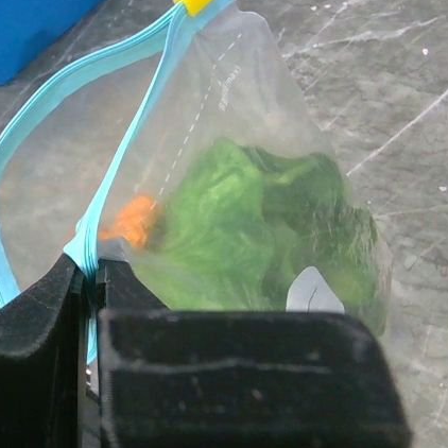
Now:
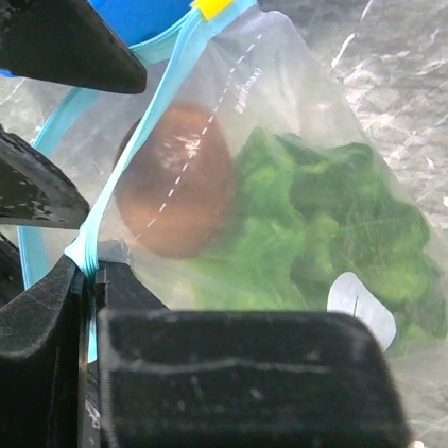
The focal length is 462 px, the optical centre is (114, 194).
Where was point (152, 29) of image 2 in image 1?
[44, 26]
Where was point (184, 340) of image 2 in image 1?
on the gripper
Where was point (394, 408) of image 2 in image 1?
on the gripper
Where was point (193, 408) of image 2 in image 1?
on the gripper
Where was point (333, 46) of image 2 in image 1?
hidden
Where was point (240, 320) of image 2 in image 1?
on the gripper
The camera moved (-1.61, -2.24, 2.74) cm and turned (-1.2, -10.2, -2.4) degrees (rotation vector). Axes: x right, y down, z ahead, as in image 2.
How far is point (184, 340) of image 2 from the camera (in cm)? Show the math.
Match in image 1: it moves with the camera, so can't triangulate
Depth by eye: about 3.3 cm
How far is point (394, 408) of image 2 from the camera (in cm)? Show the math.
Match in image 1: it moves with the camera, so can't triangulate
Depth by eye: about 3.1 cm
